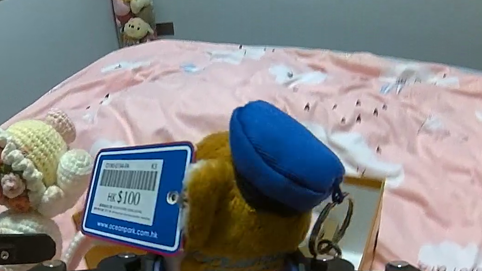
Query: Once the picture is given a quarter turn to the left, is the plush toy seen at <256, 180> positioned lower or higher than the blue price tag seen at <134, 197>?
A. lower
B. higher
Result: B.
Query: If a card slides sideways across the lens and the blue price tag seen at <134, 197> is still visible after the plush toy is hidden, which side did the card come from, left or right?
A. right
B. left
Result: A.
